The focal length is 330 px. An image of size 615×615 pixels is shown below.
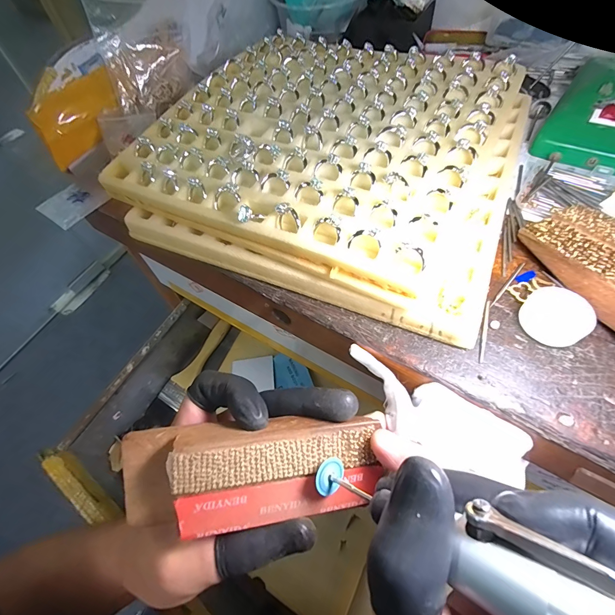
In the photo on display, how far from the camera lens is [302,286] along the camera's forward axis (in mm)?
212

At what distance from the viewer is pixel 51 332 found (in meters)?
1.336

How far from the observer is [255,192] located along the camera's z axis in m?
0.222

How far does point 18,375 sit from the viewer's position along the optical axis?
1.244 metres

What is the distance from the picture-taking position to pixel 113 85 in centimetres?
29.2

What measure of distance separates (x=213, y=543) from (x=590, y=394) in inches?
7.98

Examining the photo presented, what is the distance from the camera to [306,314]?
0.211 m

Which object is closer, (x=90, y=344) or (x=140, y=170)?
(x=140, y=170)

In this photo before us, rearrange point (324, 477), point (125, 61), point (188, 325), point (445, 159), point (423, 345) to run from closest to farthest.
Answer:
point (324, 477) < point (423, 345) < point (445, 159) < point (125, 61) < point (188, 325)

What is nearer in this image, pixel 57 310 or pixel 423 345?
pixel 423 345

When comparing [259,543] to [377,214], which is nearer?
[259,543]

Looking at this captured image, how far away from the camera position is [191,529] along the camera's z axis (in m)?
0.154

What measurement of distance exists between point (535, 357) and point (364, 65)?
0.939 feet

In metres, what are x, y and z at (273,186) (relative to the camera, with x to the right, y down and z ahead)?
(-0.025, -0.087, 0.237)

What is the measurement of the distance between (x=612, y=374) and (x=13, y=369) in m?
1.681

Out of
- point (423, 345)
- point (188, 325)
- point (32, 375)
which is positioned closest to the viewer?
point (423, 345)

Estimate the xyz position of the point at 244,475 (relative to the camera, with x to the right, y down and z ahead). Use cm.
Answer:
(-3.0, 8.0, 15.8)

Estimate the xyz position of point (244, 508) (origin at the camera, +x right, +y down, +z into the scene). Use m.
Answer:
(-0.031, 0.097, 0.159)

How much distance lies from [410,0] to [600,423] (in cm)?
43.7

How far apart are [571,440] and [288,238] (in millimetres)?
178

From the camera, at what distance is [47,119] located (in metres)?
0.275

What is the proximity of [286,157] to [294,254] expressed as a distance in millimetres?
86

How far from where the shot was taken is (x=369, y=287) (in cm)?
18.8
